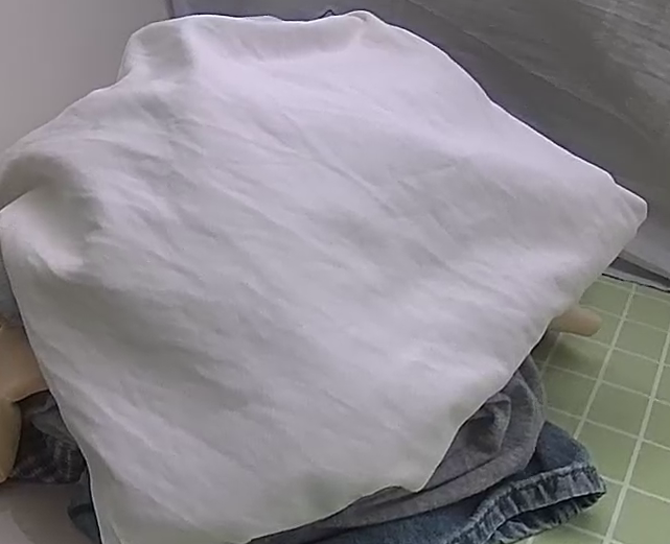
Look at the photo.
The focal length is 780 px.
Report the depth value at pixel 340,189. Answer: 32.5 cm from the camera.
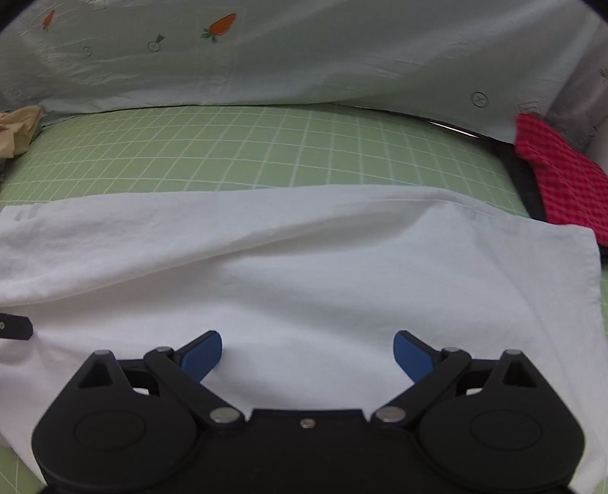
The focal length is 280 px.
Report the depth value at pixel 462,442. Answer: 4.2 cm from the camera.
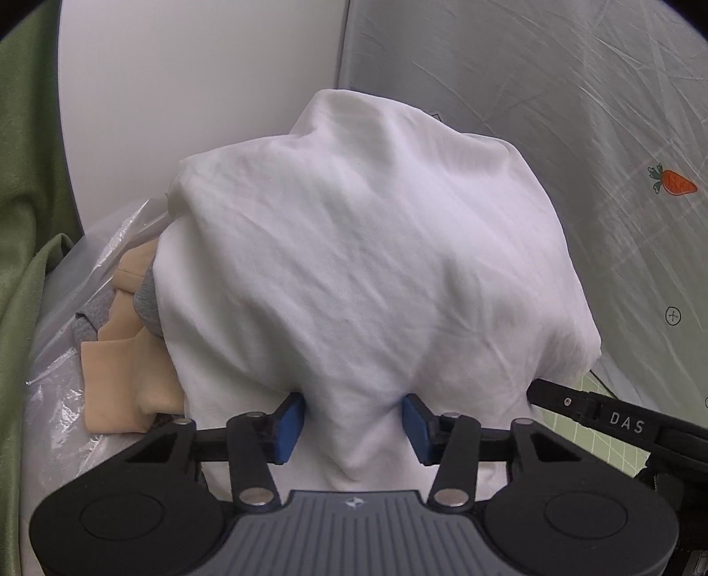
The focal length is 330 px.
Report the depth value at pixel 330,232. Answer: 13.4 cm from the camera.
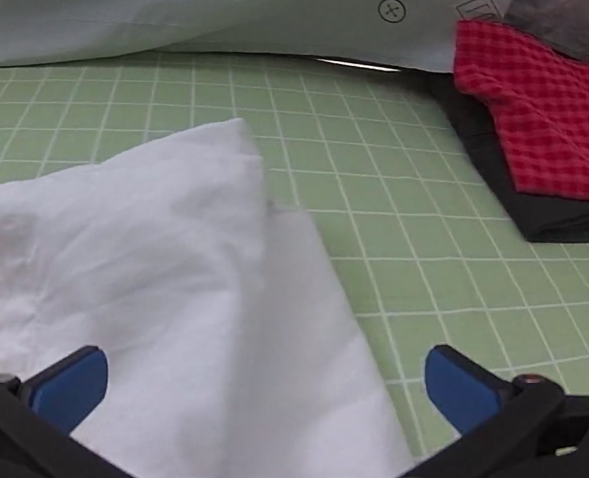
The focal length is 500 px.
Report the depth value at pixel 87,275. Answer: 19.1 cm from the camera.
